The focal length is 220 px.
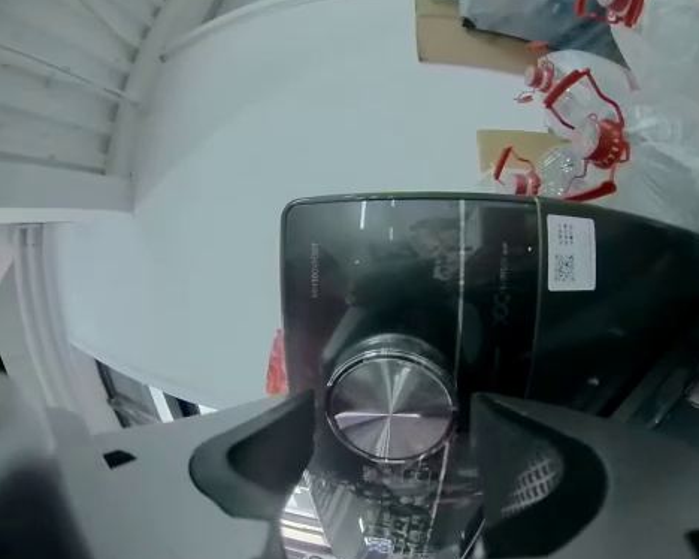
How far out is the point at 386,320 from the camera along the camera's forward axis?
0.335 feet

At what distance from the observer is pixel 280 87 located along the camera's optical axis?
0.906 m

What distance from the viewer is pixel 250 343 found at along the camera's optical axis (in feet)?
3.553

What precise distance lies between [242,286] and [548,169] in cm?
120.9

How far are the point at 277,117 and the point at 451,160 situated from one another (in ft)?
2.656

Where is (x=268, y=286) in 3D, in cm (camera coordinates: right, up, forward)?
(-37.1, -3.0, 101.9)

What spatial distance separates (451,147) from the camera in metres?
0.778

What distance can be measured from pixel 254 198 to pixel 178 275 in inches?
25.06

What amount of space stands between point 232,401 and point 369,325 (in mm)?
1449

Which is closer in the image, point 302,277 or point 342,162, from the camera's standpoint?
point 302,277

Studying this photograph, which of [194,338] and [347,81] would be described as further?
[194,338]

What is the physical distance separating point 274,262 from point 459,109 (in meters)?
1.031

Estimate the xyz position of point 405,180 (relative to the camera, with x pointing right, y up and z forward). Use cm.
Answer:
(21.4, 39.7, 83.7)

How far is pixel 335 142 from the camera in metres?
0.879

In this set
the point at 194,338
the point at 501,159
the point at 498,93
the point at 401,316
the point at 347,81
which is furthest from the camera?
the point at 194,338

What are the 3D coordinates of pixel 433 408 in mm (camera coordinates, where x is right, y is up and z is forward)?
(35, -57, 85)

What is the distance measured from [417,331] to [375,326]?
0.019 meters

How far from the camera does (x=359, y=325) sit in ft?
0.344

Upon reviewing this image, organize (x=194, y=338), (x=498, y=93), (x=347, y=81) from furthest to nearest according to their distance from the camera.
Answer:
(x=194, y=338) → (x=347, y=81) → (x=498, y=93)

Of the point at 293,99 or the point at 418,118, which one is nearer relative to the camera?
the point at 418,118

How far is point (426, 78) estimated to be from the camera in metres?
0.761

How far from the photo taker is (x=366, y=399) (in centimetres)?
9.3

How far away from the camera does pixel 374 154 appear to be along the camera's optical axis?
85.1cm
